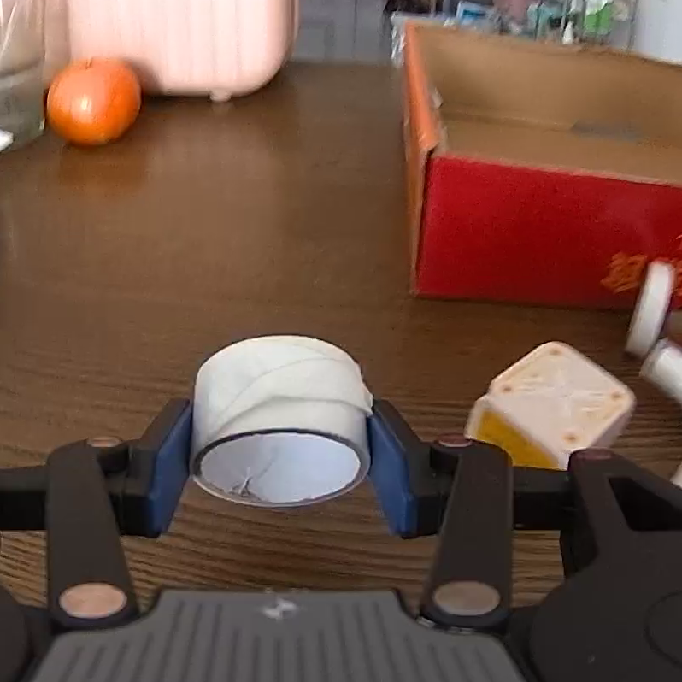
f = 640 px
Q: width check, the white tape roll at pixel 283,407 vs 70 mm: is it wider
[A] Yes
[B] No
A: B
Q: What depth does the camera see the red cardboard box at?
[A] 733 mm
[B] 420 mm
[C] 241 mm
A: B
